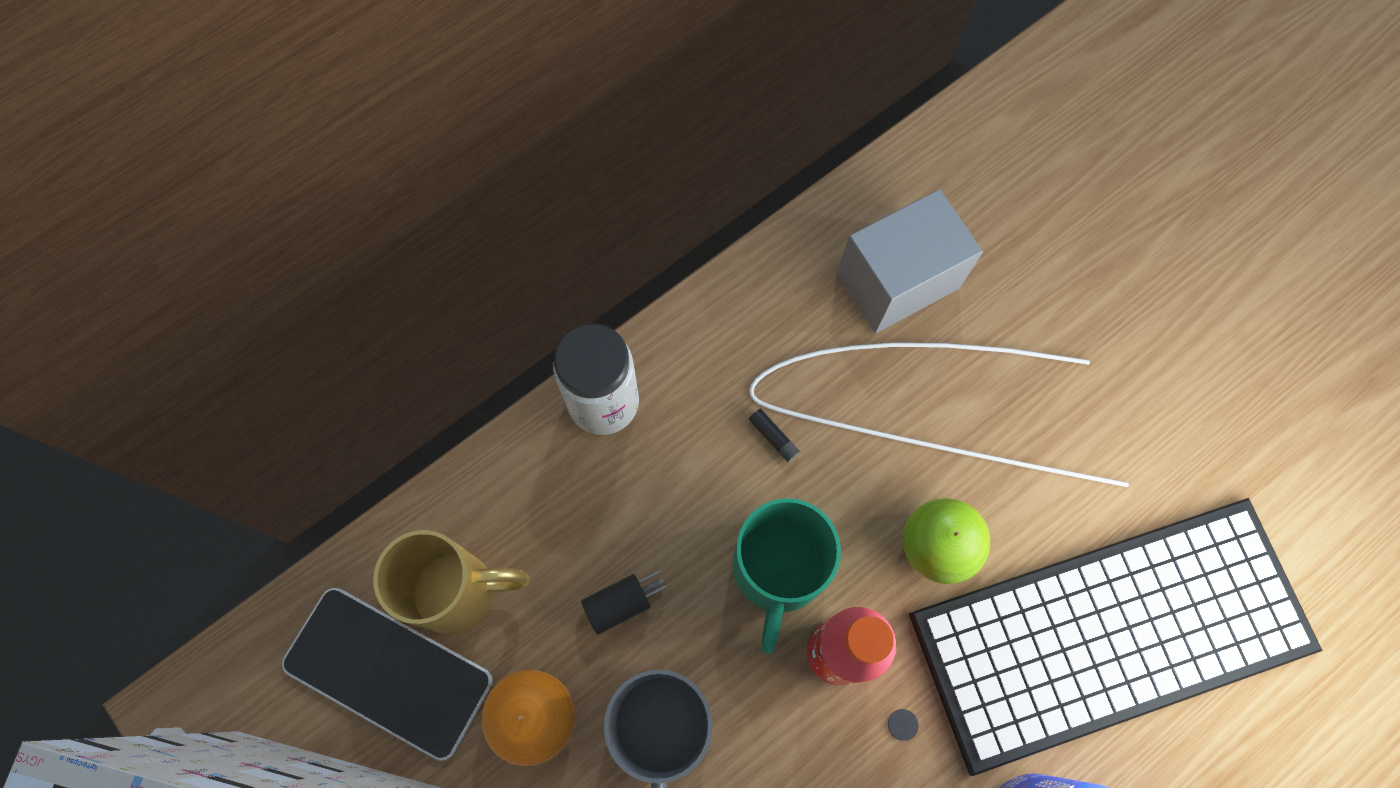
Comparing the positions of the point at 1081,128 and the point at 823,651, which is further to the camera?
the point at 1081,128

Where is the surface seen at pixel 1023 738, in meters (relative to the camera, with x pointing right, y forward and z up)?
(0.250, 0.814, -0.266)

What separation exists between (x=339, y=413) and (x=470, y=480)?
73.5 cm

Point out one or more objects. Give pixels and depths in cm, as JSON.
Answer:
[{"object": "battery", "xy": [774, 435], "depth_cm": 88.1}, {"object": "charger", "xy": [619, 602], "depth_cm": 82.2}]

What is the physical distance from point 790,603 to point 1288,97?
0.689 meters

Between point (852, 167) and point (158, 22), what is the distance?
582 mm

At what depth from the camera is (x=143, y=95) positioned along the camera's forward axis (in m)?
0.845

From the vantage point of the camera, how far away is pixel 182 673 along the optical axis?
836 millimetres

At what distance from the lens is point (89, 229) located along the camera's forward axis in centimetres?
92.2

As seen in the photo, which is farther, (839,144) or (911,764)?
(839,144)

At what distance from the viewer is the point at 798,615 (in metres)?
0.853

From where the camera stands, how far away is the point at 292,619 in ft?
2.783

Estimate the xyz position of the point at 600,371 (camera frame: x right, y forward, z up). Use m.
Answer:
(-0.074, 0.786, 0.017)

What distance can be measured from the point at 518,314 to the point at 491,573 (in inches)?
37.66

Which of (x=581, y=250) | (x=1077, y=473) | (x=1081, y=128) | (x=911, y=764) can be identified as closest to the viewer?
(x=911, y=764)

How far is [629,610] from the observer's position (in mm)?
824

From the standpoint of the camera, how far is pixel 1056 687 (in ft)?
2.697

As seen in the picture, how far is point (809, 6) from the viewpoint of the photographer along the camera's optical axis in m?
1.492
